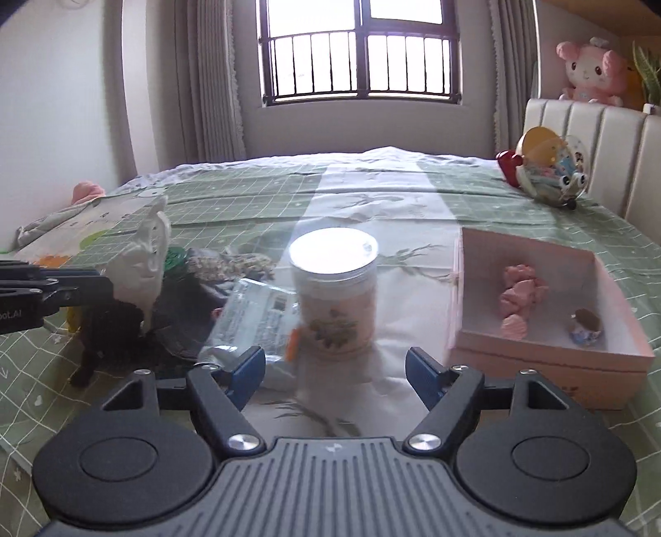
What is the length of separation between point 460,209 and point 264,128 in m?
1.874

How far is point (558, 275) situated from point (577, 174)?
484mm

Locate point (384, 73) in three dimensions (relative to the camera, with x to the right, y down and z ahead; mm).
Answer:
(357, -1447, 1822)

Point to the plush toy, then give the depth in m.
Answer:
(110, 334), 0.252 m

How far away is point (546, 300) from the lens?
1.070 ft

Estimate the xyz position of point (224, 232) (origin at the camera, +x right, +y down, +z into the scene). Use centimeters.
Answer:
(-21.0, -8.6, 56.0)

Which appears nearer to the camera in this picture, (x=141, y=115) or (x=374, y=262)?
(x=374, y=262)

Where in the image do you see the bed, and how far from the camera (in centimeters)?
(372, 194), 70.8 centimeters

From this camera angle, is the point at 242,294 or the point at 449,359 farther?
the point at 242,294

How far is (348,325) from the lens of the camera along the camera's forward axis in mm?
264

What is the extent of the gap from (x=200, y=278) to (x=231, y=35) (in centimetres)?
226.2

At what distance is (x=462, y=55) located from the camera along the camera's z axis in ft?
5.278

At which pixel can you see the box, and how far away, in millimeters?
[550, 355], 183 millimeters

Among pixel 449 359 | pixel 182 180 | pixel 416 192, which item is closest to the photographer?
pixel 449 359

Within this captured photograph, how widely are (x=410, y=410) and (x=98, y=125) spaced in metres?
1.852

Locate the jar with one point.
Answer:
(335, 298)

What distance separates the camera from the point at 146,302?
0.841 feet

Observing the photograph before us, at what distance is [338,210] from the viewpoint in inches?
24.63

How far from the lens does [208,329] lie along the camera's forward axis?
0.949 ft

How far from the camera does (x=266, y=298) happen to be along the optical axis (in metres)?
0.321

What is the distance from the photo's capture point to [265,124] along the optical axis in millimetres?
2014
